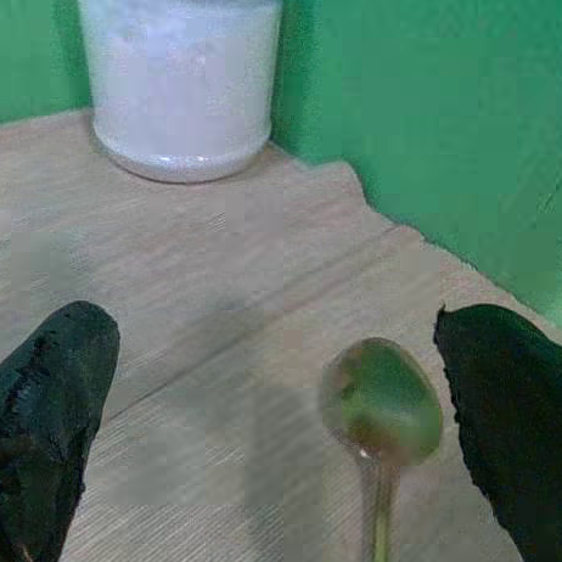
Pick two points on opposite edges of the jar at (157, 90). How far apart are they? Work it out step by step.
True size ≈ 10.0 cm
Endpoints: (93, 90), (271, 90)
Apparent size = 271 - 93 = 178 px
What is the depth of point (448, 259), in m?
0.240
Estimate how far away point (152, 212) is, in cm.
25.6
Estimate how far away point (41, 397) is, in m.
0.069
